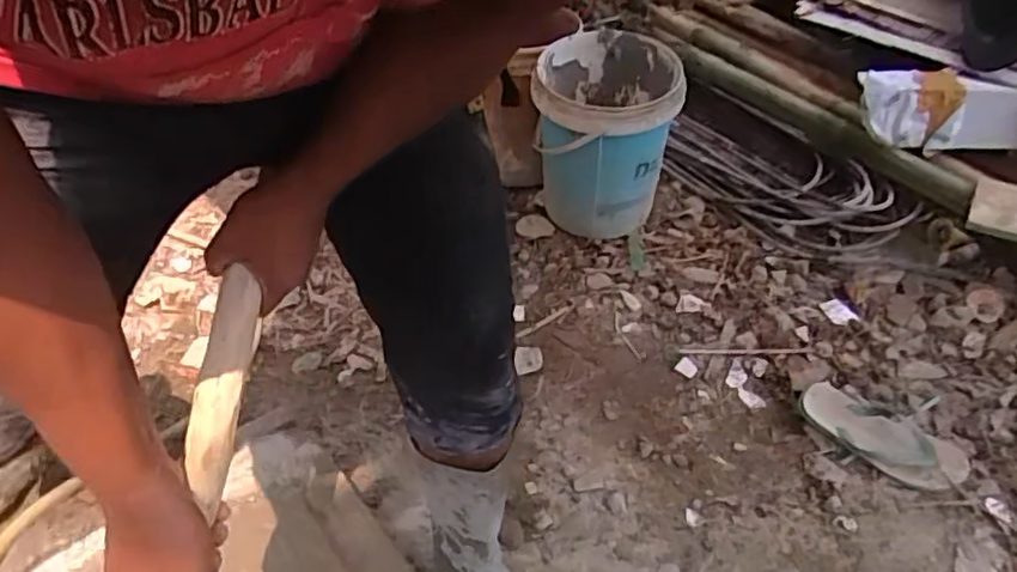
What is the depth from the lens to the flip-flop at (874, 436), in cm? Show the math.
Edge pixels: (801, 393), (962, 482)
Physical span parallel to the image plane ≈ 31.2 cm
Span in the image = √((962 − 801)² + (482 − 393)²) = 184 px
Focal length ≈ 720 px
Distance from the camera = focal length × physical span / span in the image = 720 × 31.2 / 184 = 122.1 cm
